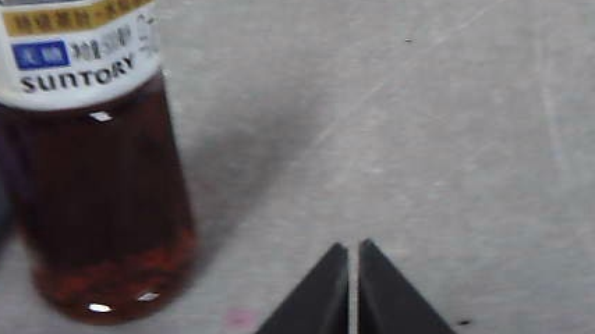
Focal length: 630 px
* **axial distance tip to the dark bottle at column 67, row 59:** 0.072 m.
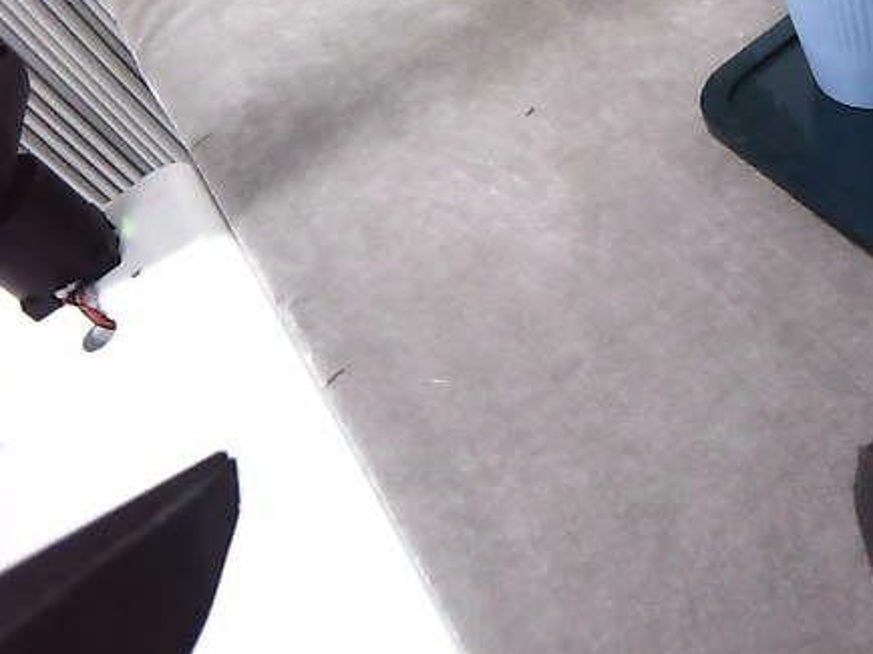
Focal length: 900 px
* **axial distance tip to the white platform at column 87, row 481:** 0.238 m.
